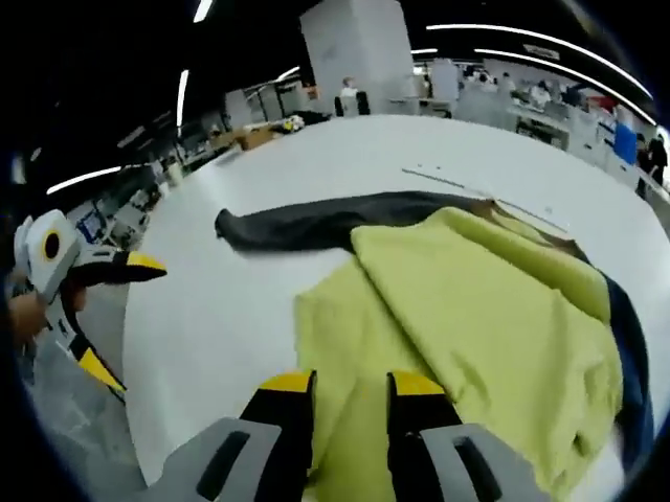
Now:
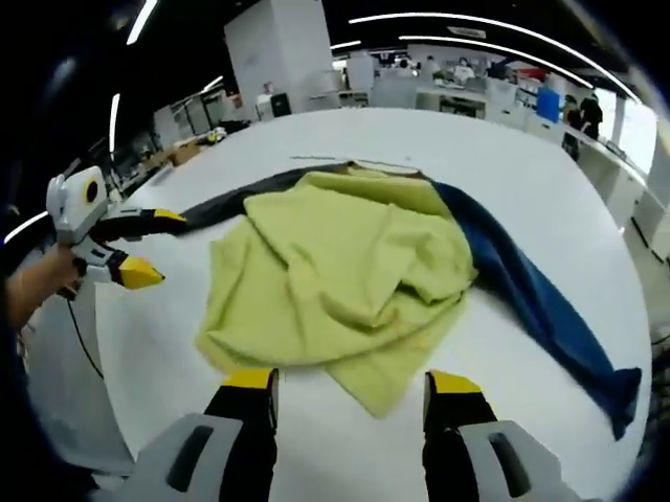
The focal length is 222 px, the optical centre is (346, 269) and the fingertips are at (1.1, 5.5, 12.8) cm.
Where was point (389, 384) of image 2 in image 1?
out of view
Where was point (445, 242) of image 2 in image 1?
[605, 364]
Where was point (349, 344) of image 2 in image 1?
out of view
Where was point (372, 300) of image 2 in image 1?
[552, 463]
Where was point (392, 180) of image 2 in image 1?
[558, 255]
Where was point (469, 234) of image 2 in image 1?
[621, 353]
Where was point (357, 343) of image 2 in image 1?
out of view
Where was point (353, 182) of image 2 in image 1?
[511, 243]
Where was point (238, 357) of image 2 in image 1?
out of view
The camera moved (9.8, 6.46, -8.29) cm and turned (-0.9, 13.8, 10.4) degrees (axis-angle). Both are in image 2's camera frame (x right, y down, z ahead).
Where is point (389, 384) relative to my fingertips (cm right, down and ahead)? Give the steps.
Match in image 1: out of view, so can't triangulate
Estimated depth ≈ 13.3 cm
Right of the camera ≈ 2.9 cm
Down from the camera ≈ 7.7 cm
Offset = (right, down, depth) - fingertips = (2.9, 7.7, 13.3) - (1.1, 5.5, 12.8) = (1.8, 2.2, 0.5) cm
Would the fingertips close on that exact spot? no
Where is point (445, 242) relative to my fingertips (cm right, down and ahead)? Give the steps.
Match in image 1: (605, 364)
Lens distortion: too large to triangulate
Estimated depth ≈ 19.1 cm
Right of the camera ≈ 9.2 cm
Down from the camera ≈ -2.5 cm
Offset = (right, down, depth) - fingertips = (9.2, -2.5, 19.1) - (1.1, 5.5, 12.8) = (8.1, -8.0, 6.3) cm
Would the fingertips close on that exact spot? no
